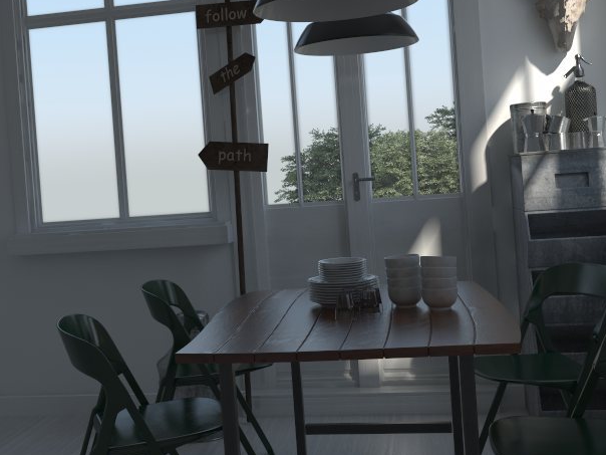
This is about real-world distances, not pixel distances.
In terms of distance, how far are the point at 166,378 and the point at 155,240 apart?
158 cm

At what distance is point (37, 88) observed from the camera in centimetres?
586

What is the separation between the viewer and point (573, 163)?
4779 mm

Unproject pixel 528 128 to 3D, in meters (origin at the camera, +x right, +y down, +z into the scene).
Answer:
(1.26, -0.56, 5.07)

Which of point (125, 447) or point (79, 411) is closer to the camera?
point (125, 447)

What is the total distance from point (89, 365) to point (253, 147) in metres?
2.60

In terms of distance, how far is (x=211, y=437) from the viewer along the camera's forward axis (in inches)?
202

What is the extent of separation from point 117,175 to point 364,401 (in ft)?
7.05

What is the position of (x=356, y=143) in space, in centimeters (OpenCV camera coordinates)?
(33, -52, 554)

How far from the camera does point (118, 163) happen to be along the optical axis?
581cm

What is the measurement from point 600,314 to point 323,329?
84.2 inches

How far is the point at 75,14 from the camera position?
5.78 m

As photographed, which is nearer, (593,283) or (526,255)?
(593,283)

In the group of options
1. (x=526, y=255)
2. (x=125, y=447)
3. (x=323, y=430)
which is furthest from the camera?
(x=526, y=255)

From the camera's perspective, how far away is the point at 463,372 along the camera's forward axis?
9.26 ft

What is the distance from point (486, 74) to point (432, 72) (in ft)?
1.05

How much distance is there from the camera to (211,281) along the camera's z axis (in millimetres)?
5732

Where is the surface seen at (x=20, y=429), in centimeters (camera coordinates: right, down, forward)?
(-179, 128, 559)

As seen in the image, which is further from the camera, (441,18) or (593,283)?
(441,18)

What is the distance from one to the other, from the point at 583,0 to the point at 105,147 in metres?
3.09

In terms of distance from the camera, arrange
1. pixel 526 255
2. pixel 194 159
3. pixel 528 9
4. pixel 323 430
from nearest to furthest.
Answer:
pixel 323 430 → pixel 526 255 → pixel 528 9 → pixel 194 159

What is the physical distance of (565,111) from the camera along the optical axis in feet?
17.7

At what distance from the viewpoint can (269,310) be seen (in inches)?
148
